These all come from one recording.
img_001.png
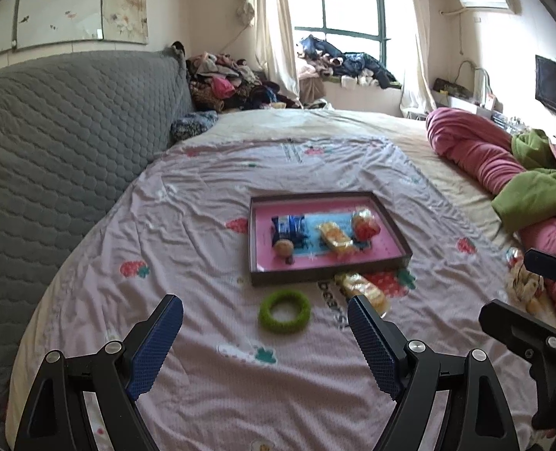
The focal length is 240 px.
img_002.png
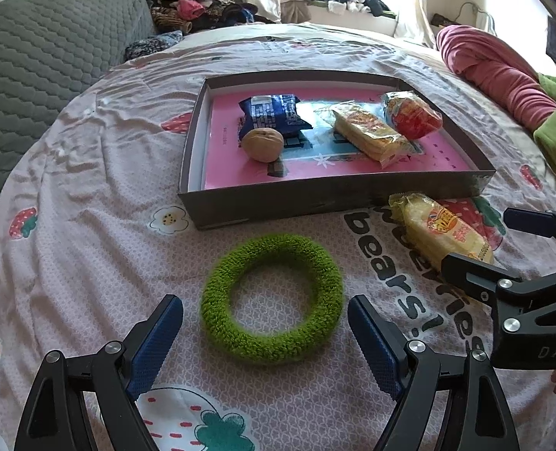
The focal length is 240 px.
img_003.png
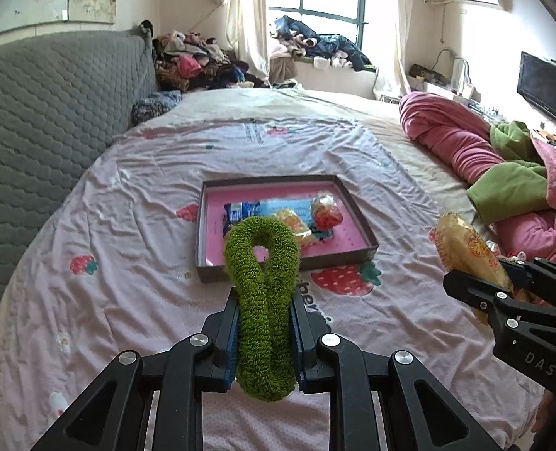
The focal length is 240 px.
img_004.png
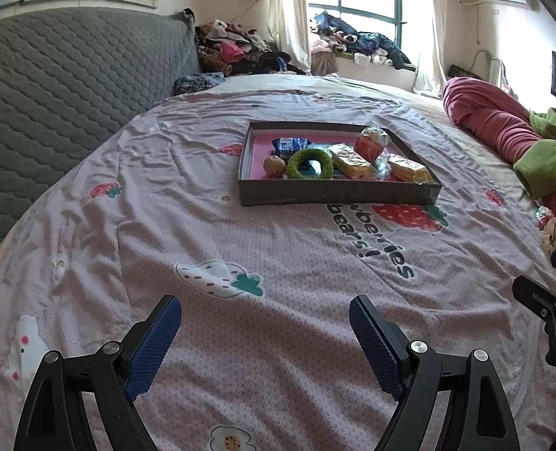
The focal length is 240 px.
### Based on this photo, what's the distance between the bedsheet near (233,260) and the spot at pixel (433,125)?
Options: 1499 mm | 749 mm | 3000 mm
749 mm

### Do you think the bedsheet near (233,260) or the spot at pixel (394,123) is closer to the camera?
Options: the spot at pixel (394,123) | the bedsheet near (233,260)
the bedsheet near (233,260)

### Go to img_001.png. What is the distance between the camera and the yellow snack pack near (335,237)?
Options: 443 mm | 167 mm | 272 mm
443 mm

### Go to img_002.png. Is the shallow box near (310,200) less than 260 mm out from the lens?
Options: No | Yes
Yes

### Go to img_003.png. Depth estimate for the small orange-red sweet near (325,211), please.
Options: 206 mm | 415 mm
415 mm

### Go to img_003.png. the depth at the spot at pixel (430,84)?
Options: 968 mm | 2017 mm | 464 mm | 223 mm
2017 mm

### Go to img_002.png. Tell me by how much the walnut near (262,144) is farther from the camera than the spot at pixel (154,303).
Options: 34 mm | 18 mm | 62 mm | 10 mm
62 mm

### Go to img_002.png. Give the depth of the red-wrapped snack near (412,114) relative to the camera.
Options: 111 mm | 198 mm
198 mm

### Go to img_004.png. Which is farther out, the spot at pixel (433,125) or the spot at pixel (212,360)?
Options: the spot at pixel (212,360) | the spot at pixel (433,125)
the spot at pixel (433,125)

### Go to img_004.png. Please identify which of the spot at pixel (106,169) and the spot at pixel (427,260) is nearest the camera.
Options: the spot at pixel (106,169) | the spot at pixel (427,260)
the spot at pixel (427,260)

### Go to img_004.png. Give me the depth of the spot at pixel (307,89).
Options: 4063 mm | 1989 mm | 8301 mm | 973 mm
973 mm

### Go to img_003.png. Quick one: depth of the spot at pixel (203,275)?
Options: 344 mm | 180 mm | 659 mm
344 mm

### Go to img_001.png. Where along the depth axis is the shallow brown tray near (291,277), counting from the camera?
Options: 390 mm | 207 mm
390 mm

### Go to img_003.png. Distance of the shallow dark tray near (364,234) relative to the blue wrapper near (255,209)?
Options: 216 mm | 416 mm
216 mm

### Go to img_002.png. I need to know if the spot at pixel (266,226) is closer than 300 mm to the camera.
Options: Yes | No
Yes

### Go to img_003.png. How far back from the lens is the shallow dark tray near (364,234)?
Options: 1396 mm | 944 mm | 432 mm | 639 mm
432 mm

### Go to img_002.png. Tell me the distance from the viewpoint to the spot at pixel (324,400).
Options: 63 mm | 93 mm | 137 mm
93 mm

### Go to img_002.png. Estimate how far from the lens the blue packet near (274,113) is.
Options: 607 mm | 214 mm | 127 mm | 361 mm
214 mm

